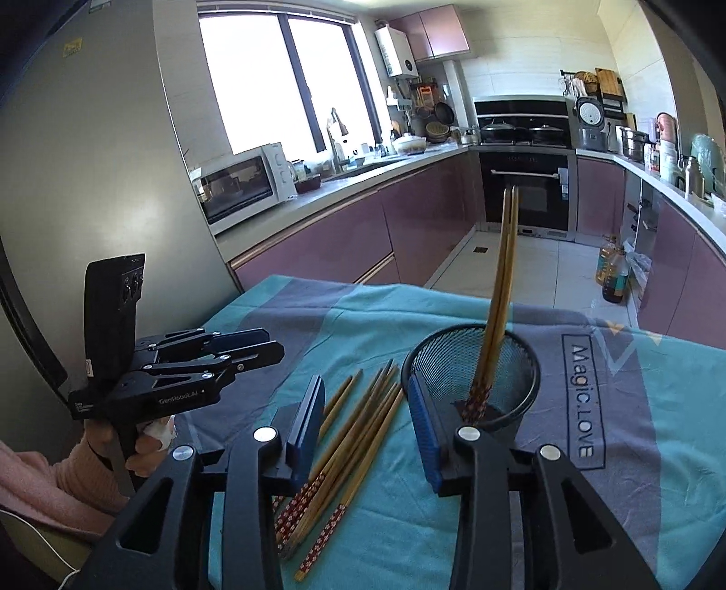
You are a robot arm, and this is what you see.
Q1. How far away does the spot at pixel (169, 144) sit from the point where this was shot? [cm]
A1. 39.2 cm

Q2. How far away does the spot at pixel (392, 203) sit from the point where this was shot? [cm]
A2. 122.1 cm

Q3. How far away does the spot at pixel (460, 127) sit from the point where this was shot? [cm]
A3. 216.7 cm

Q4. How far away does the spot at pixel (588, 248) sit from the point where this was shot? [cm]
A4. 167.7 cm

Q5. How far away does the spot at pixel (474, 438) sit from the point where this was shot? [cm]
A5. 7.1 cm

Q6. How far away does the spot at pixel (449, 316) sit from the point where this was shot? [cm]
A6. 33.6 cm

